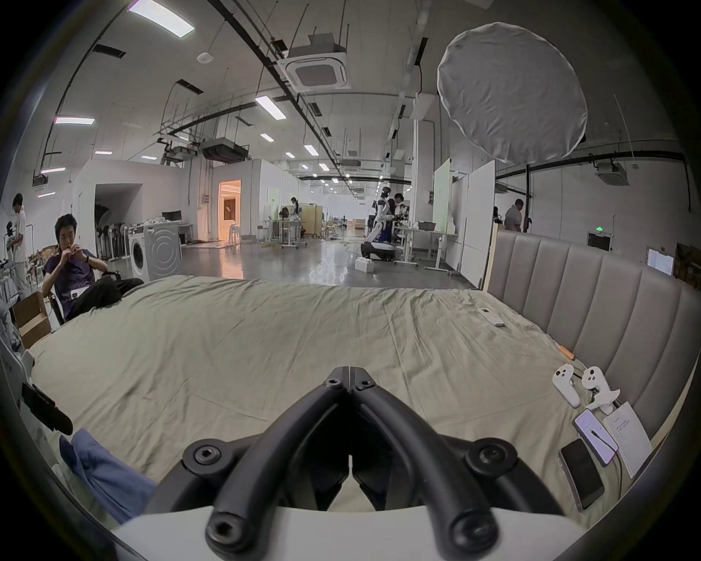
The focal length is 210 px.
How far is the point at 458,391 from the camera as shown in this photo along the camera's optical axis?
0.365m

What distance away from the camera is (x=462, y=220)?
3201 millimetres

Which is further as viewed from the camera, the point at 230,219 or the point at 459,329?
the point at 230,219

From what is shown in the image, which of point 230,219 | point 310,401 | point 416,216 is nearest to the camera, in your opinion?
point 310,401

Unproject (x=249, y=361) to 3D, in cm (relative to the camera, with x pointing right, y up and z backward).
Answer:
(-24.0, -19.2, -43.2)

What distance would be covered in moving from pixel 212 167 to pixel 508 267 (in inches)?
347.76

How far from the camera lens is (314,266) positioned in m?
3.657

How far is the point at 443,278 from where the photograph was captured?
323.5 centimetres

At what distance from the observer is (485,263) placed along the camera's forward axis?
2.318m

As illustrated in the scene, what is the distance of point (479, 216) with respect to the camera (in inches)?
98.83

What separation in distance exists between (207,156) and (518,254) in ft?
26.569

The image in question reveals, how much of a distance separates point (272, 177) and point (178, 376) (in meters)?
7.959

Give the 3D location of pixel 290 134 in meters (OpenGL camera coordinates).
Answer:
(-2.155, 5.235, -6.058)

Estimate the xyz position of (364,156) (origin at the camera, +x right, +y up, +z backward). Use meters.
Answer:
(0.547, 4.812, -7.130)

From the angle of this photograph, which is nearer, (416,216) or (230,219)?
(416,216)

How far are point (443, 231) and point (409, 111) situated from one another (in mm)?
4530

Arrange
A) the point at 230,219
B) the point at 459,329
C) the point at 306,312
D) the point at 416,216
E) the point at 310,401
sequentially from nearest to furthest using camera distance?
1. the point at 310,401
2. the point at 459,329
3. the point at 306,312
4. the point at 416,216
5. the point at 230,219

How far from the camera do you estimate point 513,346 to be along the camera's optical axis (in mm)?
497

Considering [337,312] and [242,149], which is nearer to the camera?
[337,312]

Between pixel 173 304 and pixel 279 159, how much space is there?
315.14 inches

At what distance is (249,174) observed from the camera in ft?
20.135

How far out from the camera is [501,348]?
498mm

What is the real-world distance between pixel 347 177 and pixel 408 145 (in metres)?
2.481
